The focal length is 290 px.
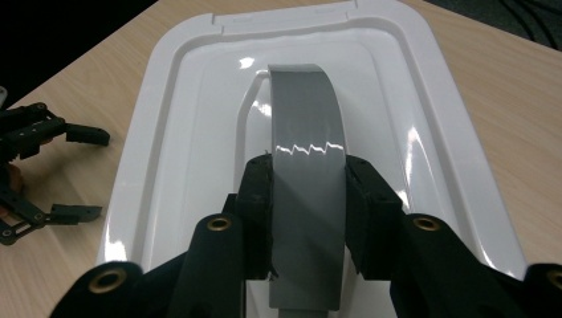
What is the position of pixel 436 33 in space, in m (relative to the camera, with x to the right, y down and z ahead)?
(0.182, -0.145, 0.333)

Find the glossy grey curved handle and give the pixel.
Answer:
(305, 153)

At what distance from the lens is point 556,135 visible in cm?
26.0

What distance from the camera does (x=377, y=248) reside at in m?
0.07

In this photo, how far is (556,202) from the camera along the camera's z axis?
9.27 inches

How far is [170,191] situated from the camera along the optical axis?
0.16 m

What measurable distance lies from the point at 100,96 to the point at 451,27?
0.44m

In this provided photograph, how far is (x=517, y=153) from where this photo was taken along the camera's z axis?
0.846 feet

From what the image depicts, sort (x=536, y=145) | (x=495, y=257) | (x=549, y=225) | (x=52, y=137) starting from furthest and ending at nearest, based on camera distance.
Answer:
(x=52, y=137) → (x=536, y=145) → (x=549, y=225) → (x=495, y=257)

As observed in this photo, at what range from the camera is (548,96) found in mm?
279

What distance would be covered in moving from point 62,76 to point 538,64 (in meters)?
0.57

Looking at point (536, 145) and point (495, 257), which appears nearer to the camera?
point (495, 257)

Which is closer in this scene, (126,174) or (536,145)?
(126,174)

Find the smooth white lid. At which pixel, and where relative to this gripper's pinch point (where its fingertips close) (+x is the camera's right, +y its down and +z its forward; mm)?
[165,133], offset (-78, -22, 60)

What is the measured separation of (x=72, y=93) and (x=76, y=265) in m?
0.23

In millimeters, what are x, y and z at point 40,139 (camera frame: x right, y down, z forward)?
(-233, -18, 278)

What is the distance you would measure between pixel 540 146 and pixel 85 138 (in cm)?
44.4

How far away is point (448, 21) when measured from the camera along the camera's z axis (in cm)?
33.9

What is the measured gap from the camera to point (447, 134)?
129 mm
